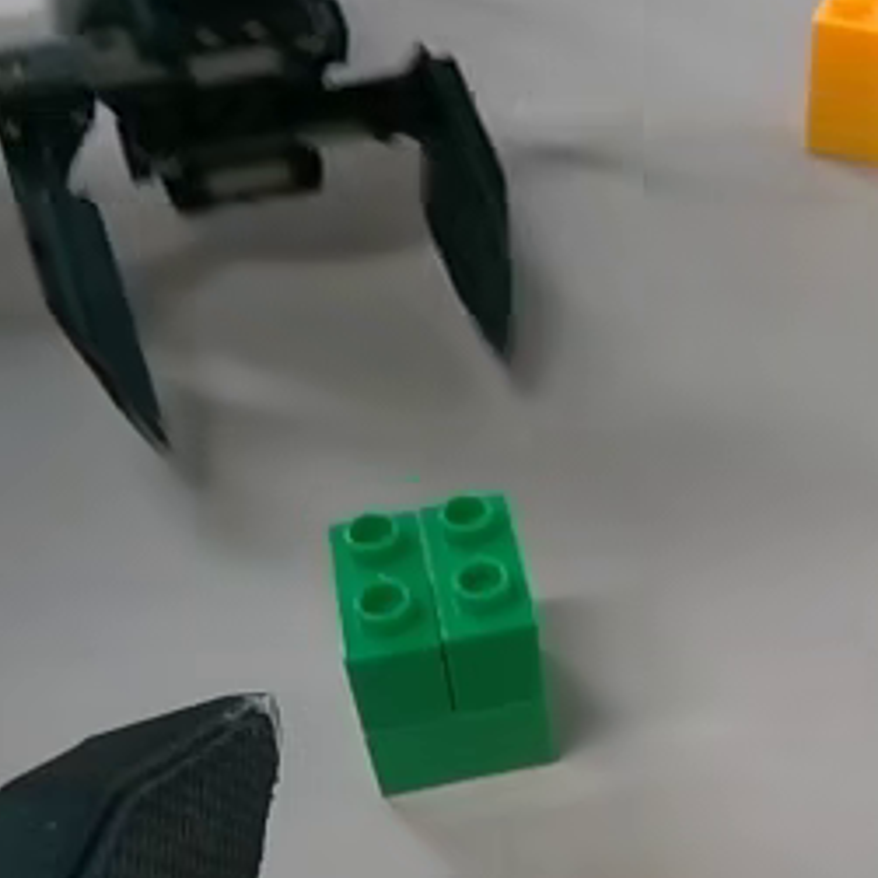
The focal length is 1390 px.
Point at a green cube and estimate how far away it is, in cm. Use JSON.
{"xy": [484, 603], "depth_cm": 21.4}
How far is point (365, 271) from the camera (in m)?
0.334
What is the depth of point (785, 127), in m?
0.379
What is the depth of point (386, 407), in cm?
30.1
